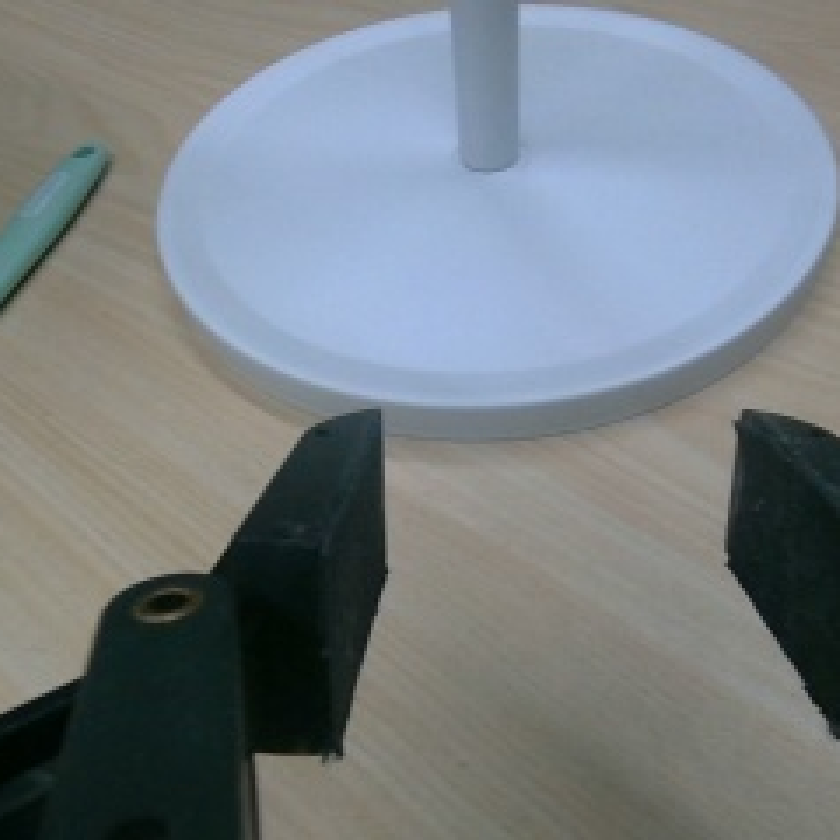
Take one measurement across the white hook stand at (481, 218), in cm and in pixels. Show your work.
Real size ≈ 19.7 cm
Edge pixels: (159, 218), (834, 218)
Apparent size = 834 − 159 = 675 px
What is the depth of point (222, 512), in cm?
17.7
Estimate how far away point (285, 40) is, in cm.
32.4
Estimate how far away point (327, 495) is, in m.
0.08
